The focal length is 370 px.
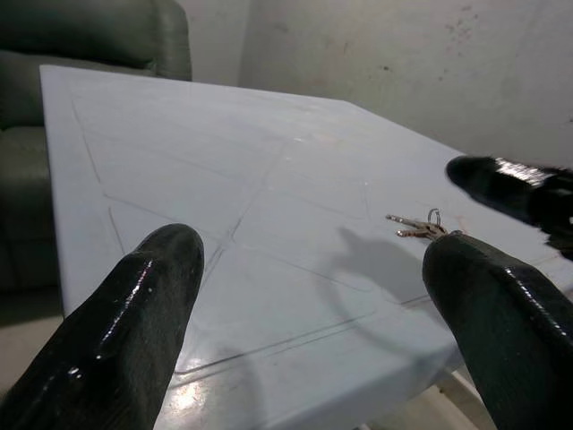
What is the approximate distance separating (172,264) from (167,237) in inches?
0.49

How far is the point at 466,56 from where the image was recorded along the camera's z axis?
0.919 meters

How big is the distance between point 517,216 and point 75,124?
42.4 centimetres

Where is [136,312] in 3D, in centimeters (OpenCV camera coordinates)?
(-2.7, 1.6, 6.3)

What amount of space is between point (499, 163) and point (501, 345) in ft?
0.568

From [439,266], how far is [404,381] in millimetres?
129

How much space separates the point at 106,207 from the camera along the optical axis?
0.842ft

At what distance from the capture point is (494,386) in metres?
0.073

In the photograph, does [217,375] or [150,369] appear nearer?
[150,369]

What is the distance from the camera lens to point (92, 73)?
0.650 m

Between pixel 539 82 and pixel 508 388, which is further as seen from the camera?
pixel 539 82

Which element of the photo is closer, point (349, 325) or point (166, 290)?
point (166, 290)

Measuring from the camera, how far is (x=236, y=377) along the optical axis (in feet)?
0.523

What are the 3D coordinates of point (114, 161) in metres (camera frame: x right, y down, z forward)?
(-0.163, -0.052, 0.330)

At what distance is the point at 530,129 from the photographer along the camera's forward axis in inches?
33.25

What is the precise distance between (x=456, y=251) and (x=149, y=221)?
0.215 meters

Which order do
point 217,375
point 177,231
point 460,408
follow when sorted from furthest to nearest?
point 460,408, point 217,375, point 177,231

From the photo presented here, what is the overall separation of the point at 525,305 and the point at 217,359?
0.134 m

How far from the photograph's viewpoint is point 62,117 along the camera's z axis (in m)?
0.403

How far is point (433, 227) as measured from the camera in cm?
34.4

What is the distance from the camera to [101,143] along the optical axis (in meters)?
0.359

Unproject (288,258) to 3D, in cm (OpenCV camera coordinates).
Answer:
(-0.2, 2.8, 25.1)

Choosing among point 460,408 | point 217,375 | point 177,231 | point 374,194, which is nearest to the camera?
point 177,231
